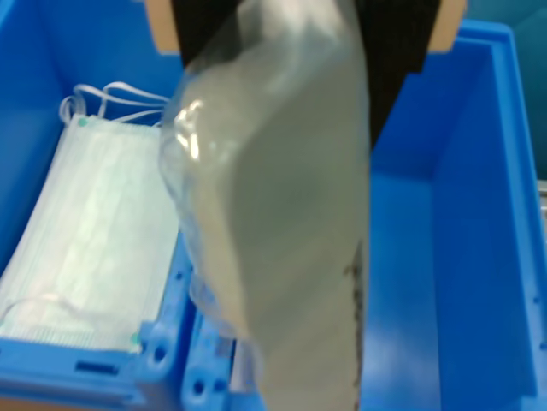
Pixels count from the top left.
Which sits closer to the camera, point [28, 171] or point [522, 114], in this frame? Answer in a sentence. It's point [522, 114].
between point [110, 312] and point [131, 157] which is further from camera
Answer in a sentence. Point [131, 157] is farther.
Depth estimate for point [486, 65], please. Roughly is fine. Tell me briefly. Approximately 321mm.
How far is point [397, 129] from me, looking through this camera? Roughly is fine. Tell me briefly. About 382mm.
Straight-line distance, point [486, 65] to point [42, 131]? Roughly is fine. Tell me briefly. Approximately 296mm.
